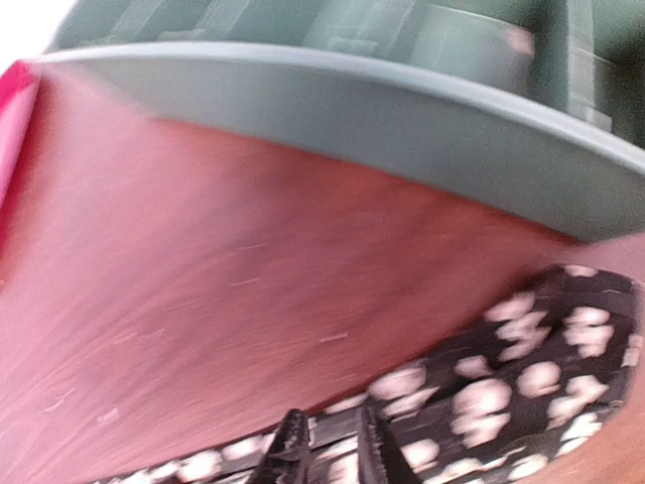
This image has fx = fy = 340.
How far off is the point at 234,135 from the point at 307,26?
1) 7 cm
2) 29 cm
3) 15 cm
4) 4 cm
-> 1)
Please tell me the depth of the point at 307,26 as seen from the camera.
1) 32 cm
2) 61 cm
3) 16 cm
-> 3)
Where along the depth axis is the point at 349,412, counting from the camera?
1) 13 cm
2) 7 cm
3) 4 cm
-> 1)
